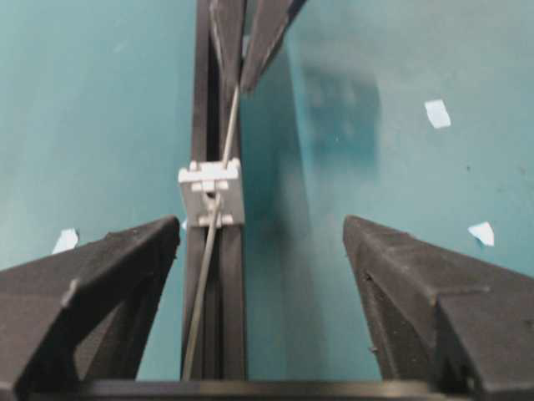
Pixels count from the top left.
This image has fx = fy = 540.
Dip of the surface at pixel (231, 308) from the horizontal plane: 2°
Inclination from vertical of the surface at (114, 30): 90°
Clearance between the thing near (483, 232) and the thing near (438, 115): 5.6 cm
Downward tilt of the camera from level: 54°
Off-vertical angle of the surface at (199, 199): 3°
